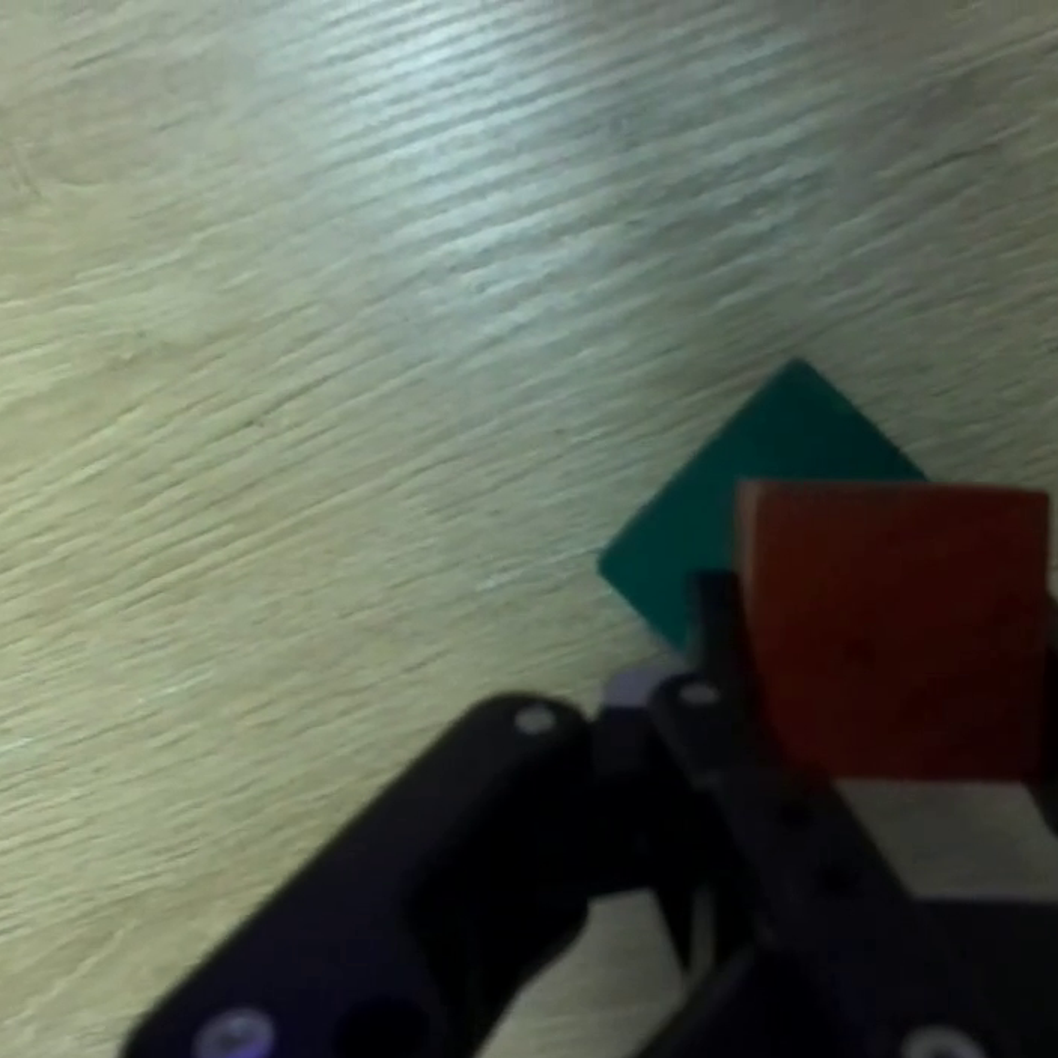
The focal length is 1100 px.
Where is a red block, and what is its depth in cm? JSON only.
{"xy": [899, 625], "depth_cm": 14.6}
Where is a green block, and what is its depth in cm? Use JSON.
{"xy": [778, 443], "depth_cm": 18.7}
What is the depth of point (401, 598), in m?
0.228
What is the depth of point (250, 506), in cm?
22.7
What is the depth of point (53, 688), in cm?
22.8
